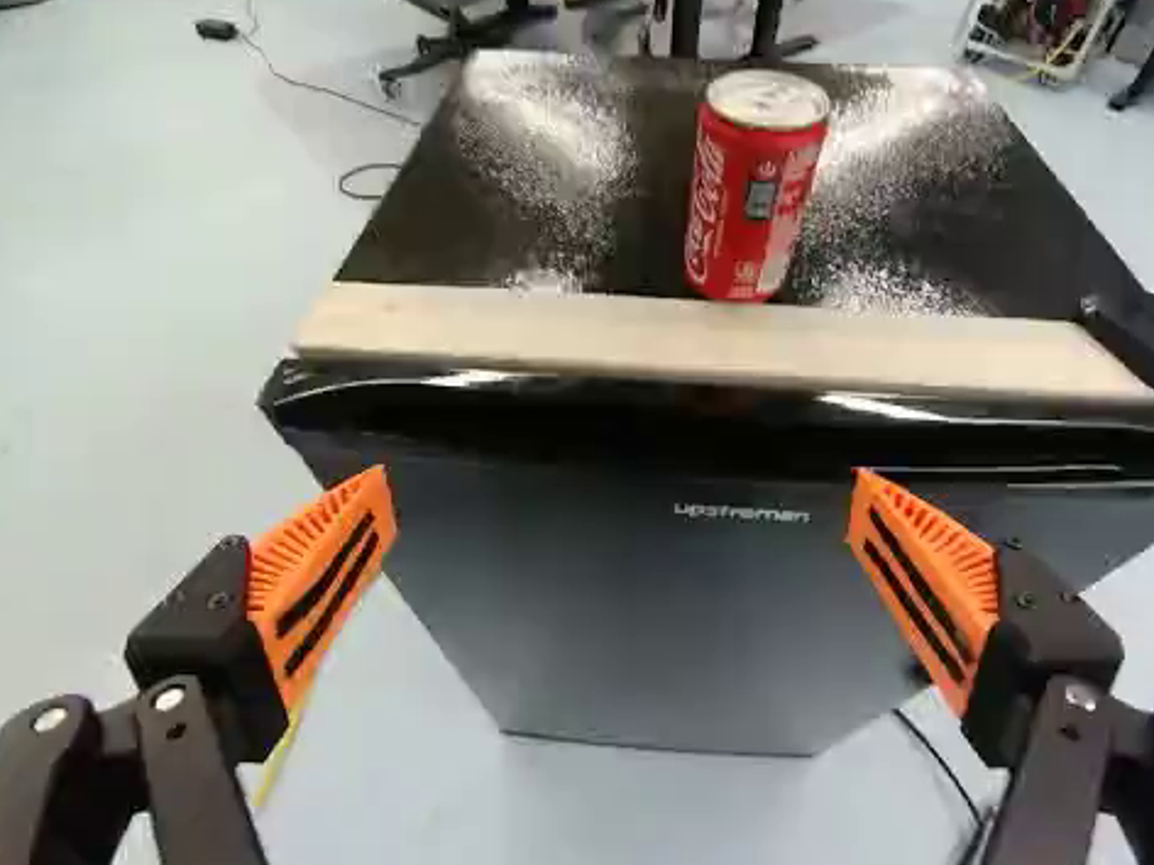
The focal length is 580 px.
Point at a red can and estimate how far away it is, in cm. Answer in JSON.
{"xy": [761, 118], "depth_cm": 25.1}
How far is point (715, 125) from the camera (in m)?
0.258
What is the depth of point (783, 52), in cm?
260.2
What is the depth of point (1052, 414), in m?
0.275
